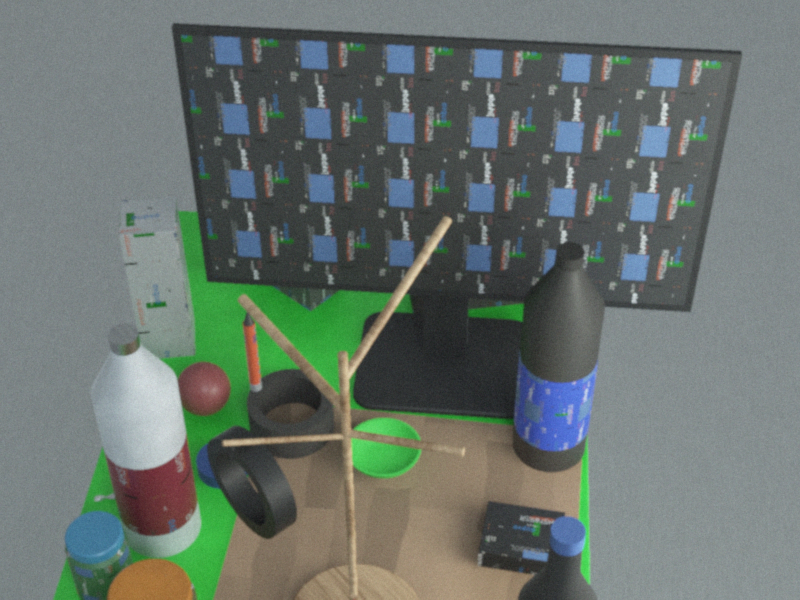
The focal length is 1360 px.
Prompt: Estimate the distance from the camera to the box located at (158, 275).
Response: about 5.4 feet

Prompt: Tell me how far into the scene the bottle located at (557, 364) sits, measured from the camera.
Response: about 4.8 feet

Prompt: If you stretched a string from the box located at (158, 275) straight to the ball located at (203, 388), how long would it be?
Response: about 0.5 feet

